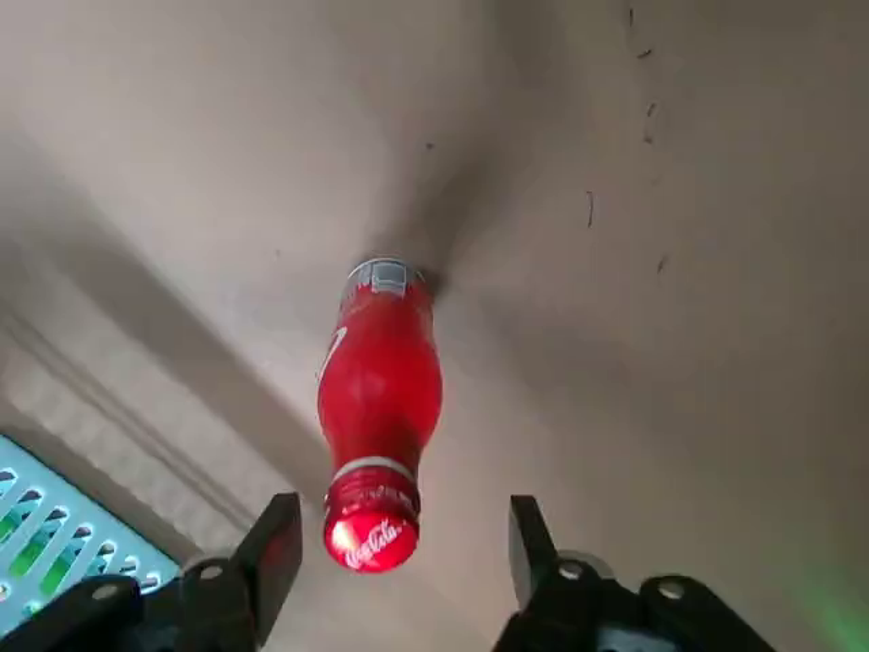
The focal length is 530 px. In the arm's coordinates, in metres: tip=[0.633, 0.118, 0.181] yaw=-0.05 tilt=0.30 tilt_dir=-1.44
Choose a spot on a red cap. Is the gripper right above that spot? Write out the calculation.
Red cap: pixel (371, 538)
Where the gripper would land: (407, 512)
Error right in the image ≈ -0.010 m
Error up in the image ≈ 0.000 m
Image right, in the arm's axes = (cos(yaw), sin(yaw)) = (cos(-0.05), sin(-0.05)) = (0.999, -0.050)
Image up, in the arm's axes = (-sin(yaw), cos(yaw)) = (0.050, 0.999)
Move = error right · image right + error up · image up = -0.010 · (0.999, -0.050) + 0.000 · (0.050, 0.999) = (-0.010, 0.001) m
Target = tip + move = (0.633, 0.118) + (-0.010, 0.001) = (0.623, 0.119) m
Distance to move = √((-0.010)² + 0.001²) = 0.010 m
Lined up (within 0.02 m)? 0.010 < 0.02, so yes
